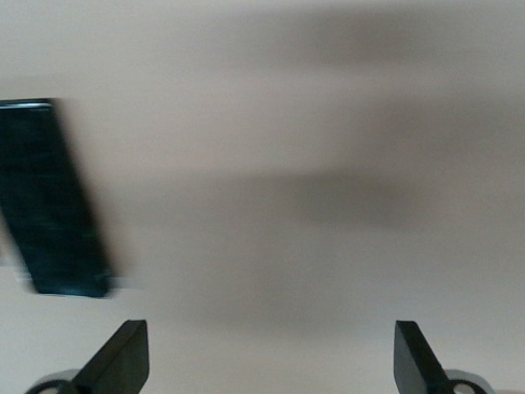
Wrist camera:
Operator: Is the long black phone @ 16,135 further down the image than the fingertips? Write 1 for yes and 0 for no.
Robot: 0
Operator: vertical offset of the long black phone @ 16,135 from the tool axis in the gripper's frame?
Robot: 3.0 inches up
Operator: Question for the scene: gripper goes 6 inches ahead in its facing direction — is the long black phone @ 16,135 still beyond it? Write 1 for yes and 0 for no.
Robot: 0
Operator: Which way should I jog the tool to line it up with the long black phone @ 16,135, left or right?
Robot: Left
